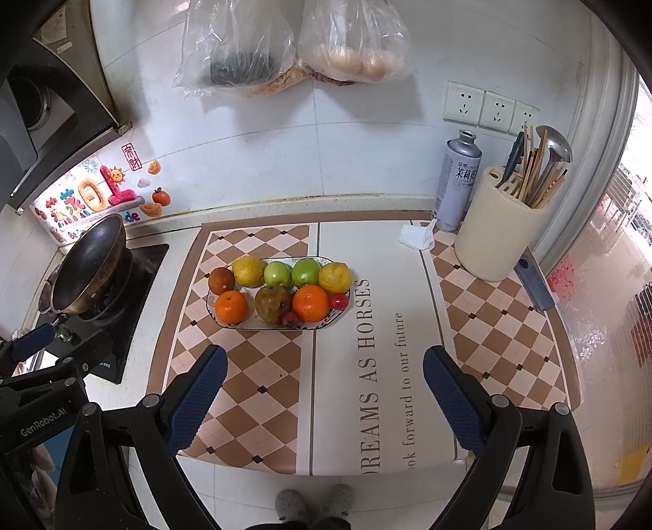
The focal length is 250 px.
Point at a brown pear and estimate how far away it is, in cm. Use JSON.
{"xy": [273, 304], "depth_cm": 39.9}
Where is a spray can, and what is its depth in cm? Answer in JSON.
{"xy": [457, 182], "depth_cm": 44.4}
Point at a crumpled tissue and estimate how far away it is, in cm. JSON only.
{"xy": [417, 237], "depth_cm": 53.3}
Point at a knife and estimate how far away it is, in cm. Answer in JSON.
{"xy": [534, 285], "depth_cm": 43.0}
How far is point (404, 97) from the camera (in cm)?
37.9
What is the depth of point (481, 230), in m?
0.41
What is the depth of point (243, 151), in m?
0.48
